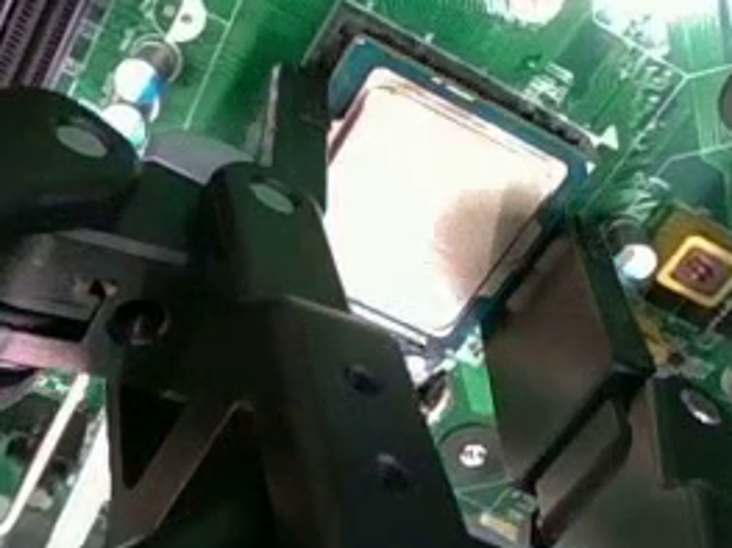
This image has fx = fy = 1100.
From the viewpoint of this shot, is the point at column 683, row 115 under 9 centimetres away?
Nope.

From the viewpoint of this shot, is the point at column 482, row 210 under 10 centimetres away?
Nope.

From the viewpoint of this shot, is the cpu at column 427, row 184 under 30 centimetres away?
Yep.

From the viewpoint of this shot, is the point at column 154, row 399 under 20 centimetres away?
Yep.

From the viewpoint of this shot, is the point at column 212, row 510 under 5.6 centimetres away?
Nope.

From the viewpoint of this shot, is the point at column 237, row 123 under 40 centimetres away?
Yep.

